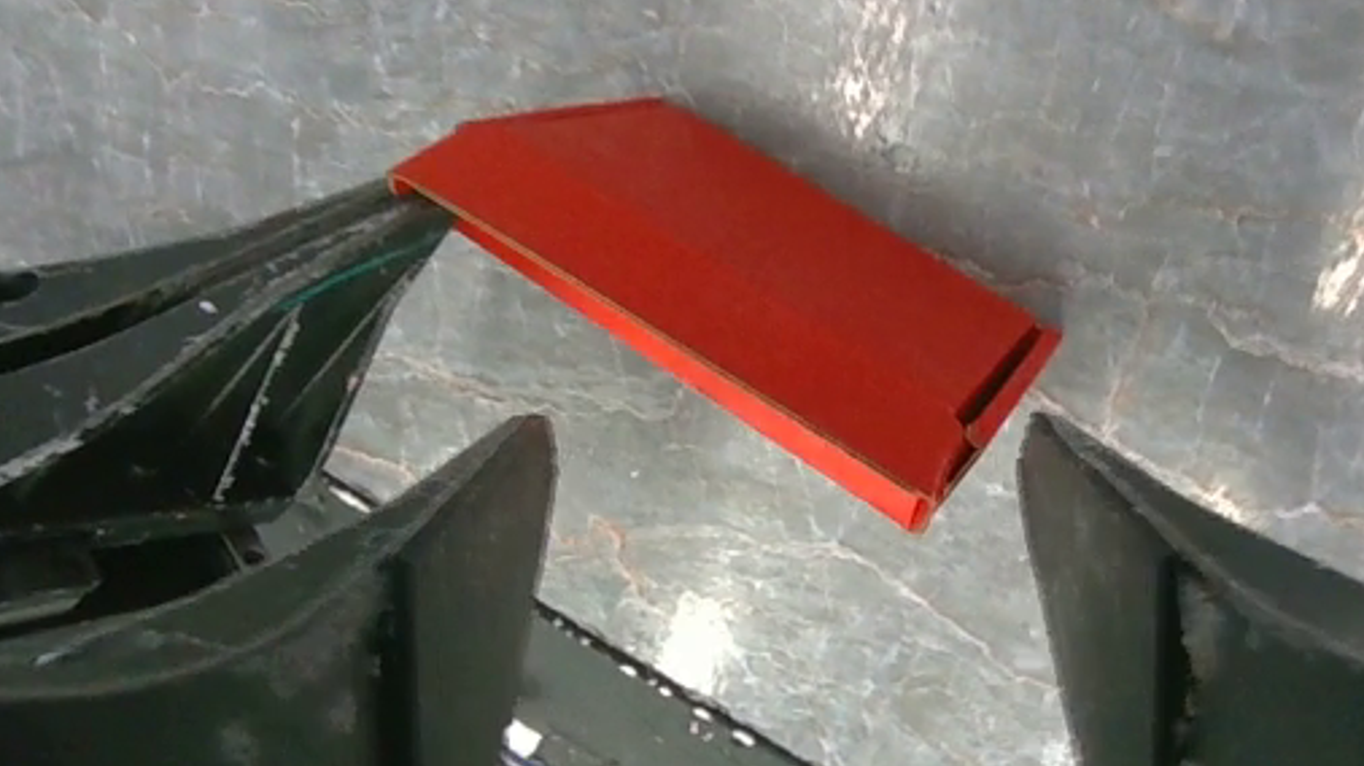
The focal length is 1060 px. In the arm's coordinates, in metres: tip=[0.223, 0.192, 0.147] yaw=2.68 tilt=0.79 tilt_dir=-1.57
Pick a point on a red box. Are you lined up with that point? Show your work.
Red box: at (837, 335)
Where the gripper would land if lowered straight down: (963, 313)
Offset right in the picture: about -0.016 m
Offset up in the picture: about 0.001 m
Picture right, in the arm's axes = (cos(yaw), sin(yaw)) = (cos(2.68), sin(2.68)) = (-0.895, 0.445)
Picture up, in the arm's axes = (-sin(yaw), cos(yaw)) = (-0.445, -0.895)
Move = offset right * picture right + offset up * picture up = -0.016 * (-0.895, 0.445) + 0.001 * (-0.445, -0.895) = (0.014, -0.008) m
New position = tip + move = (0.223, 0.192) + (0.014, -0.008) = (0.237, 0.184) m
Distance to move = sqrt(0.014^2 + (-0.008)^2) = 0.016 m
Lined up (within 0.02 m)? 0.016 < 0.02, so yes
